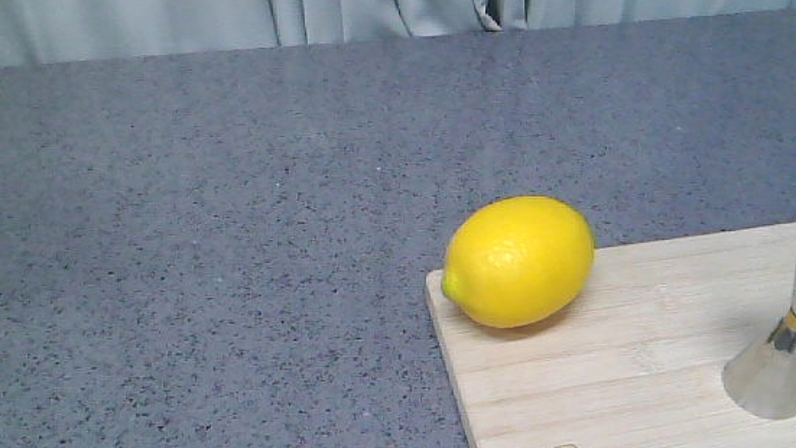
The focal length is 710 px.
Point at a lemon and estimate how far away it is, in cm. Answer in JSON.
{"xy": [520, 256], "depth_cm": 35.1}
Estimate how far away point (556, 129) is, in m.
0.57
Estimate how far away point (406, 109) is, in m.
0.58
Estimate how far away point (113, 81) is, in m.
0.58
